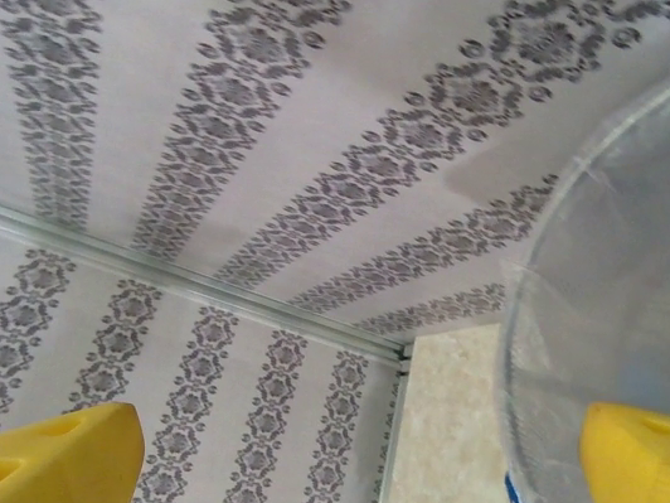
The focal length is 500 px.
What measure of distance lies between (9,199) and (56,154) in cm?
22.8

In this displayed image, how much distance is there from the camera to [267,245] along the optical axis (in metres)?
0.656

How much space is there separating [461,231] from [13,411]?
659 millimetres

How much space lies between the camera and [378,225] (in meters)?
0.528

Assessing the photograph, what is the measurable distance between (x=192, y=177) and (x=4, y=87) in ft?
0.587

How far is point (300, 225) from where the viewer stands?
0.574 metres

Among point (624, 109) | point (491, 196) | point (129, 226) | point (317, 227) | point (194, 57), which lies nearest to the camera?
point (624, 109)

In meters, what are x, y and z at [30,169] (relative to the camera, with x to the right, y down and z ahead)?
(-0.365, -0.099, 0.605)

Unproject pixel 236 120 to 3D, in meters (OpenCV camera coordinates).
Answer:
(-0.082, -0.109, 0.413)

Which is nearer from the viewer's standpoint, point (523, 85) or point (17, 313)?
point (523, 85)

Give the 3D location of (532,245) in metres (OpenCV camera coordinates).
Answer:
(0.123, -0.004, 0.303)

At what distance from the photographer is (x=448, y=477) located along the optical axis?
0.702m

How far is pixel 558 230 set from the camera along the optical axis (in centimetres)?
30.0

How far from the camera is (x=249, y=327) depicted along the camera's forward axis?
88.0 cm

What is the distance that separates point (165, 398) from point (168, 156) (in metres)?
0.453

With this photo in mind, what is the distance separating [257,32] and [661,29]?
232 mm

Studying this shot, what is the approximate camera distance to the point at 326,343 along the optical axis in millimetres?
936

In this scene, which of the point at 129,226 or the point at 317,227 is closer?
the point at 317,227

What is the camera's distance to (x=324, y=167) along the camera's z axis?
449 millimetres

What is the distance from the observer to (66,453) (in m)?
0.075

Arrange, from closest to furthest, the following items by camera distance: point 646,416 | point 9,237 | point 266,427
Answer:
1. point 646,416
2. point 9,237
3. point 266,427

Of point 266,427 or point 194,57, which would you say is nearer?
point 194,57

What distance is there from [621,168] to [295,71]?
0.717 feet
